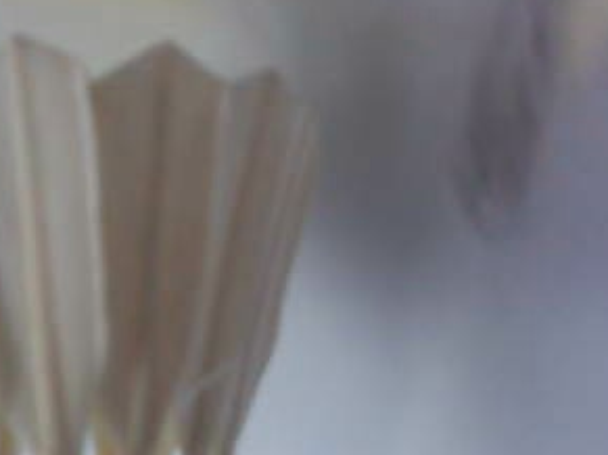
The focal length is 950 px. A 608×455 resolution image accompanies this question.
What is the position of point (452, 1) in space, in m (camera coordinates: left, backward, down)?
(-0.022, -0.154, -0.034)

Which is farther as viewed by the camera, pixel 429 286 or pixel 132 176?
pixel 429 286

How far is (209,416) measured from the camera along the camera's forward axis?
89mm

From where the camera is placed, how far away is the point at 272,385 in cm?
15.7

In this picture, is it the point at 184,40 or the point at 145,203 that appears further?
the point at 184,40

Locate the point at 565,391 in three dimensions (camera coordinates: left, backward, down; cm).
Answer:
(-4.0, -15.1, 2.5)

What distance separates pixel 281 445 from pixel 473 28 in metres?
0.072

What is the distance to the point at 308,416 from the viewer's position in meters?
0.156

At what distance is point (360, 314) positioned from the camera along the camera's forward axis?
0.508 feet

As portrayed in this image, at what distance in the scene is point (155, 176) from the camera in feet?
0.284

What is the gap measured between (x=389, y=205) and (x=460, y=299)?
18mm

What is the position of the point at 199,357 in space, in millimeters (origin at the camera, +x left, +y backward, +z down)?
(10, -87, 12)

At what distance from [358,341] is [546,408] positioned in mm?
30

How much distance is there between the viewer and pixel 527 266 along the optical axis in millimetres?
152

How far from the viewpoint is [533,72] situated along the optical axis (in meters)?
0.152

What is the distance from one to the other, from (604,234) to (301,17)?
2.26 inches

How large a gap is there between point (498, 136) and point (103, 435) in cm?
8.9

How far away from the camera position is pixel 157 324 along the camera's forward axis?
85 millimetres

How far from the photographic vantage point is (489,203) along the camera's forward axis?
0.501ft

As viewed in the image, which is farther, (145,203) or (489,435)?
(489,435)

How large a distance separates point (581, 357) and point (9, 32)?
0.108 m
